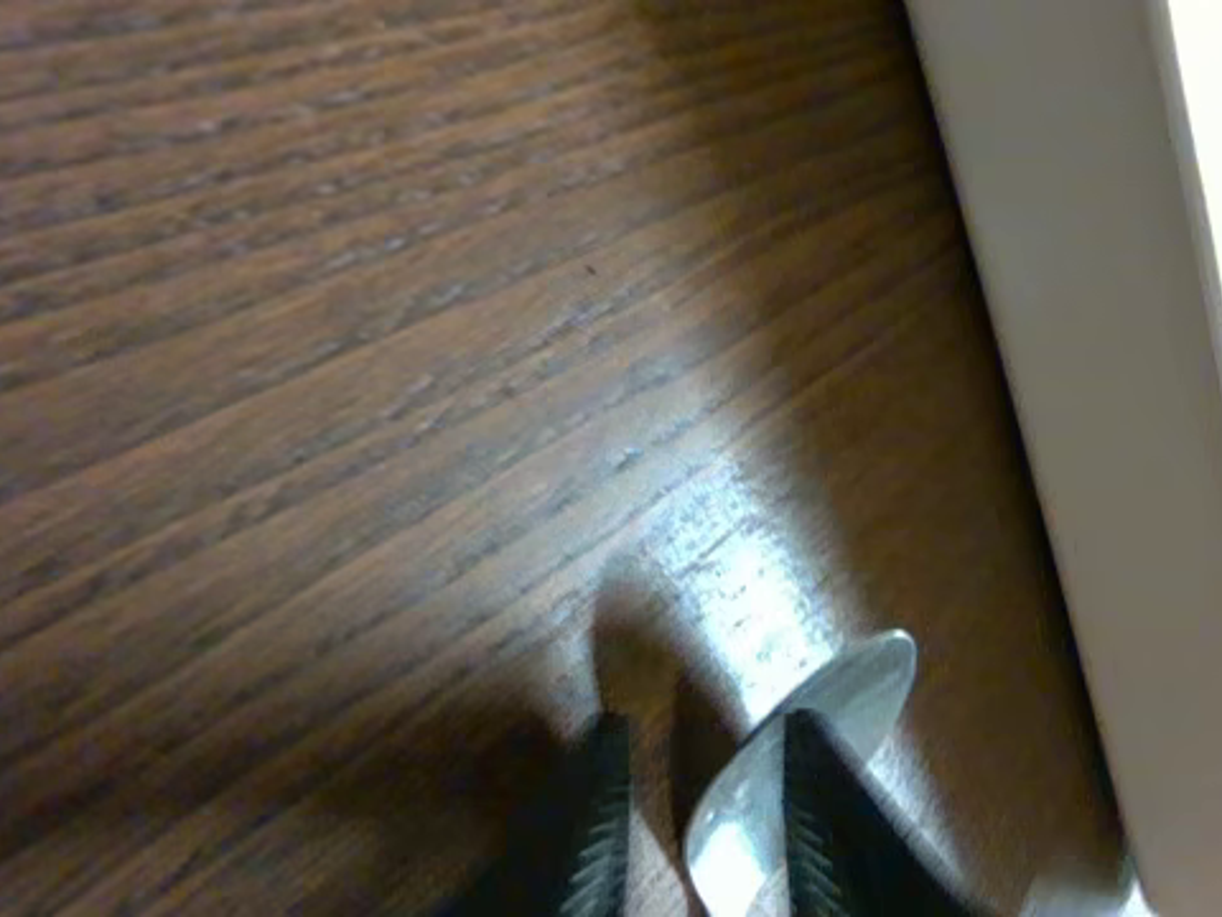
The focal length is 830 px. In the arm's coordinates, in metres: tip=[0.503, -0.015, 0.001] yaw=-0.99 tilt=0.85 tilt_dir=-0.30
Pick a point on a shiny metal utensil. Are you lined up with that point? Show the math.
Shiny metal utensil: pixel (724, 867)
Where the gripper would land if lowered straight down: (641, 730)
Gap right in the image ≈ 0.011 m
Gap up in the image ≈ -0.019 m
Image right, in the arm's axes = (cos(yaw), sin(yaw)) = (cos(-0.99), sin(-0.99)) = (0.549, -0.836)
Image up, in the arm's axes = (-sin(yaw), cos(yaw)) = (0.836, 0.549)
Move = gap right × image right + gap up × image up = 0.011 × (0.549, -0.836) + (-0.019) × (0.836, 0.549) = (-0.010, -0.020) m
Target = tip + move = (0.503, -0.015) + (-0.010, -0.020) = (0.493, -0.035) m
Length of the move = √((-0.010)² + (-0.020)²) = 0.022 m
Lined up (within 0.02 m)? 0.022 ≥ 0.02, so no
